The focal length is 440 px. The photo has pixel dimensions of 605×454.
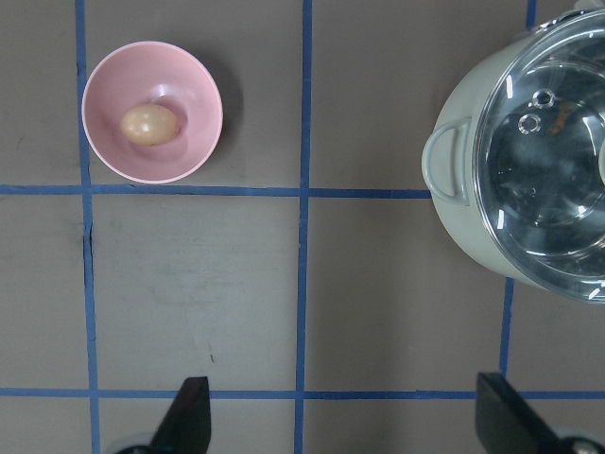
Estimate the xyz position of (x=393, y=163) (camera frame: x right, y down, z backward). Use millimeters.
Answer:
(97, -70, -487)

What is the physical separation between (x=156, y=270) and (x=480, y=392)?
419mm

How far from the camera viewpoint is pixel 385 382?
51.5 centimetres

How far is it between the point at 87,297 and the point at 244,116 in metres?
0.270

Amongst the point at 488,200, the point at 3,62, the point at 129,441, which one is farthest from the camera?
the point at 129,441

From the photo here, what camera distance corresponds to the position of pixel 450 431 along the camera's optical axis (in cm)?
52.4

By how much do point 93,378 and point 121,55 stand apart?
0.359 m

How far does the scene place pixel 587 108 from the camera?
418 millimetres

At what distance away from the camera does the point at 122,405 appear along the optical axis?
0.511 m

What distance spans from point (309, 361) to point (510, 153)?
31.2cm

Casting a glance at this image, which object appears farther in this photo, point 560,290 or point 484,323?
point 484,323

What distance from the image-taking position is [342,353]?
51.0 centimetres

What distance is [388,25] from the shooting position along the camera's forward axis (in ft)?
1.542

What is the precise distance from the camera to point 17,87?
0.469 metres

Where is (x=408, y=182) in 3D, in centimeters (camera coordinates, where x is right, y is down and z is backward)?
(11.4, -4.9, -48.9)

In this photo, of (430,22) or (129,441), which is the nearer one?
(430,22)

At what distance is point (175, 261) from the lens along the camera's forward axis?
0.494 meters

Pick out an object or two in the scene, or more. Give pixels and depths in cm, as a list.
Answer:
- pot (468, 227): 39.5 cm
- egg (150, 123): 44.0 cm
